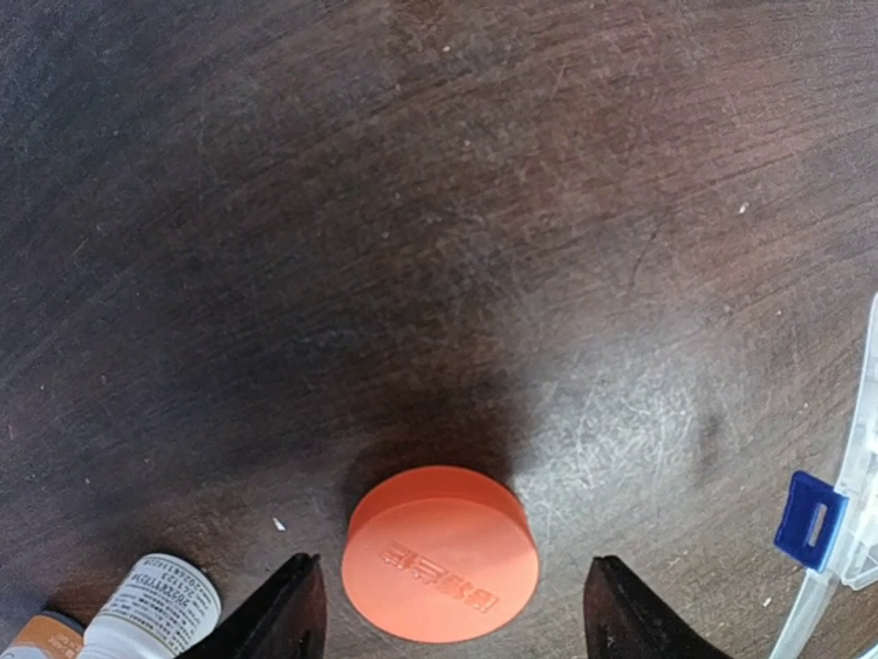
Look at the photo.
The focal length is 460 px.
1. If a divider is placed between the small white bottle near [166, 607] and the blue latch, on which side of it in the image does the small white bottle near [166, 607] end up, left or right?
Left.
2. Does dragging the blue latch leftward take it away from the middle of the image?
No.
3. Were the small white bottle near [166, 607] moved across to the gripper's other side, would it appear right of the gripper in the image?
Yes.
